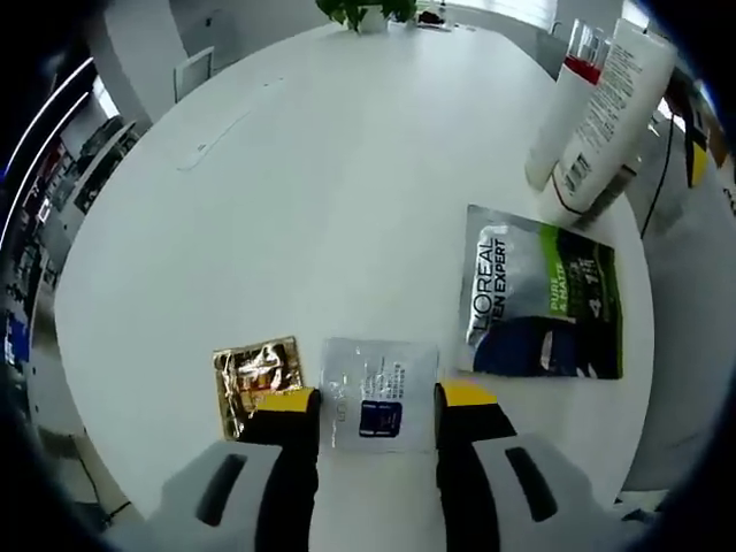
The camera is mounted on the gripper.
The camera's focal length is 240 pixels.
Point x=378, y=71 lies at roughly 0.303 m from the camera.
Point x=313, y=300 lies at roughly 0.147 m from the camera.
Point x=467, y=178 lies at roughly 0.182 m from the camera.
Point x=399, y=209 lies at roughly 0.171 m from the camera.
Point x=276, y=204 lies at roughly 0.183 m from the camera.
